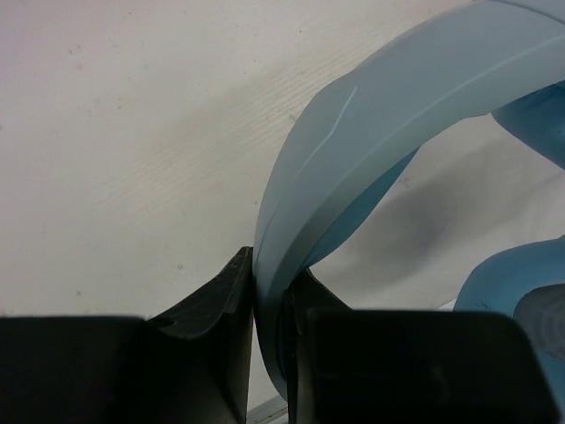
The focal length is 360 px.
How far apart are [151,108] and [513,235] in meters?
0.333

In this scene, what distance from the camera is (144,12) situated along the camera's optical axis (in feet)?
0.944

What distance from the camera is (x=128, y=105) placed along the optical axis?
0.964ft

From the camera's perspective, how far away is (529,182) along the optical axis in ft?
1.018

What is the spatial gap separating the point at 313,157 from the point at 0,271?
33.4 centimetres

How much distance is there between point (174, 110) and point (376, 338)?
0.297 m

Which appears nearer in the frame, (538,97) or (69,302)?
(538,97)

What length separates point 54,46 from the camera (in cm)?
28.8

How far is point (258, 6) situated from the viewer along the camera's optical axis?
29.0 cm

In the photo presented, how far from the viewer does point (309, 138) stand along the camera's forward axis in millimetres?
98

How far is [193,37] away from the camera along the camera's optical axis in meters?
0.291

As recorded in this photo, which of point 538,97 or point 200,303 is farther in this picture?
point 538,97

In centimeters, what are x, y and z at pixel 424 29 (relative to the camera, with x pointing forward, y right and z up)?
(8.8, 3.5, 4.5)

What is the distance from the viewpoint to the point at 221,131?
11.73 inches

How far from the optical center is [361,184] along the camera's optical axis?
3.18 inches

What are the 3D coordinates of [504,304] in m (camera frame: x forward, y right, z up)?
(0.171, 0.109, -0.045)

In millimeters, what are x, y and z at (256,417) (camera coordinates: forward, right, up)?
(321, -24, -188)

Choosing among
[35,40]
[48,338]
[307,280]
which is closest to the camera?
[48,338]

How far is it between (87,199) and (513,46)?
1.024 feet

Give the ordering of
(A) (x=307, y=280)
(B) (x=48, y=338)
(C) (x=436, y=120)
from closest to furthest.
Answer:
(B) (x=48, y=338) → (C) (x=436, y=120) → (A) (x=307, y=280)

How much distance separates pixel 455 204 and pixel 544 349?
172mm

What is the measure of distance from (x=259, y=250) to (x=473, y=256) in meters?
0.274

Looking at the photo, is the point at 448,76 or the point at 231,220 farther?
the point at 231,220
